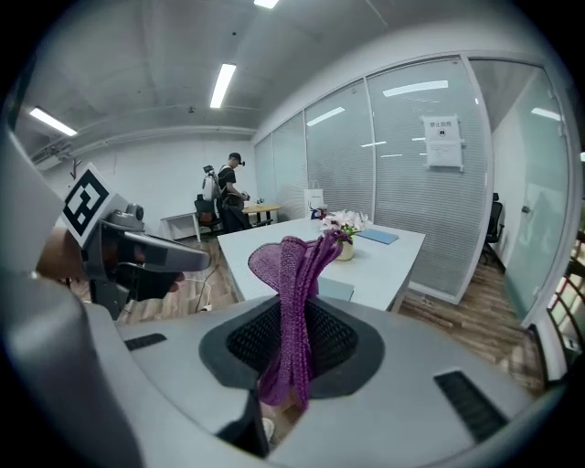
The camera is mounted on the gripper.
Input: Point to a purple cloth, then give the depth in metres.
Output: (291,274), 0.1 meters
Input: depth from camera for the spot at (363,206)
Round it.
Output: 1.5 meters
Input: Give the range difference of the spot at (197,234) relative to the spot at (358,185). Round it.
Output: 1.6 meters
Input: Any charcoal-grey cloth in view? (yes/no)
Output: No
